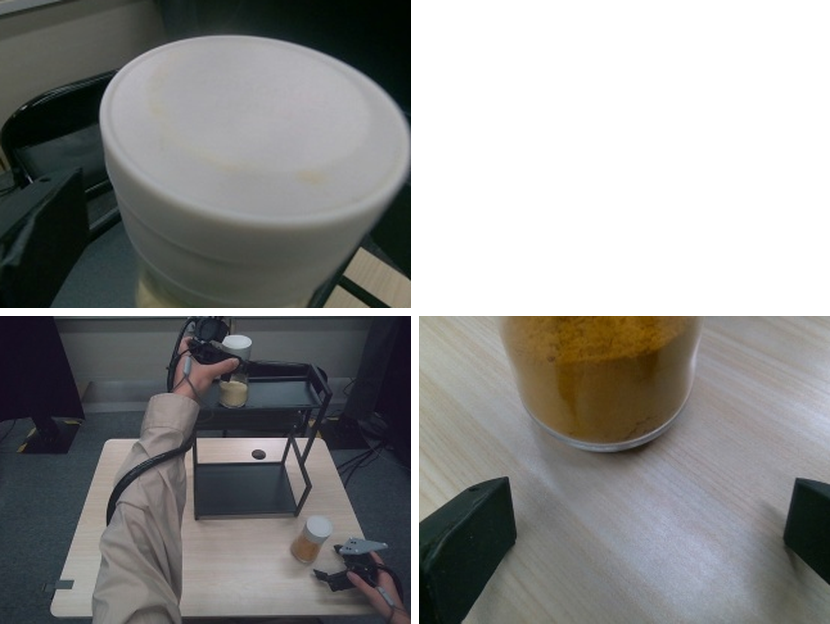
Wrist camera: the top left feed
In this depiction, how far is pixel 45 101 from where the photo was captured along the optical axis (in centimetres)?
84.2

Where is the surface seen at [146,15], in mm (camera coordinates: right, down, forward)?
(-337, -790, 1846)

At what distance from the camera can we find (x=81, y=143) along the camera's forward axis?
995 millimetres

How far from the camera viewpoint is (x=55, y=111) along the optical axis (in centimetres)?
87.5

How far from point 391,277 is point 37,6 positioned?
1.630 metres

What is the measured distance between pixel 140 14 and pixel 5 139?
1222 millimetres

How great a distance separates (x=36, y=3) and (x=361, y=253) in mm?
1572

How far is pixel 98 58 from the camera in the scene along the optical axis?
5.771ft

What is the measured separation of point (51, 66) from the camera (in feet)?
5.234

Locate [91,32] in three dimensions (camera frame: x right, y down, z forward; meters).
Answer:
(-0.588, -0.629, 1.657)

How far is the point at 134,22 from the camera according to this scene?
1809 mm

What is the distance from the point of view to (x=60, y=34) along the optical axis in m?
1.554

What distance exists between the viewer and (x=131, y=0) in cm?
173.4

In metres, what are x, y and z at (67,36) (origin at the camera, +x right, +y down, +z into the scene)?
(-0.681, -0.581, 1.583)

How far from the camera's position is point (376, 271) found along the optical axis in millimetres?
503
